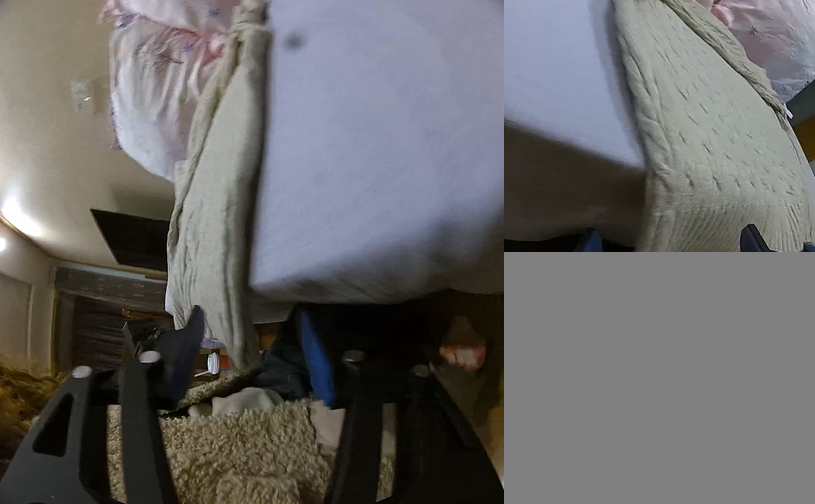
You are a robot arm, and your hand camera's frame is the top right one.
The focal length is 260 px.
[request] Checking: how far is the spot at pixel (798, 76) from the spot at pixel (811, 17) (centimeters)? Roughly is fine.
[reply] ~19 centimeters
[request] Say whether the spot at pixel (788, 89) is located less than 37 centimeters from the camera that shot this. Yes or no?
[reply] no
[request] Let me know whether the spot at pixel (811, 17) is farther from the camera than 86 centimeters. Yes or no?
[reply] no
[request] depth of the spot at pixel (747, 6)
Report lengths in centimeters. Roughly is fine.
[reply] The spot at pixel (747, 6) sits about 55 centimeters away.
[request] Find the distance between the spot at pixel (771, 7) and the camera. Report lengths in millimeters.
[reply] I'd estimate 550 millimeters.
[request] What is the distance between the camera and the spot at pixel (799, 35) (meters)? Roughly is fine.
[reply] Somewhere near 0.60 meters.
